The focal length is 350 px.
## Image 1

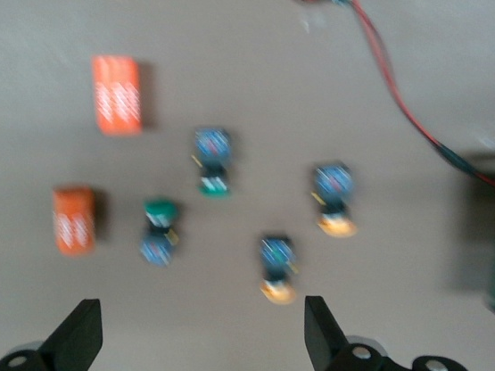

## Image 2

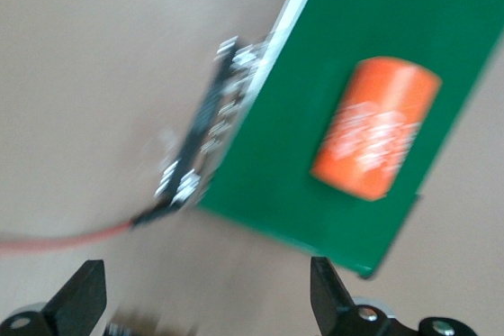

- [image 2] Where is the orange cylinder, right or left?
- right
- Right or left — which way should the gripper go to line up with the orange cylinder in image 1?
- left
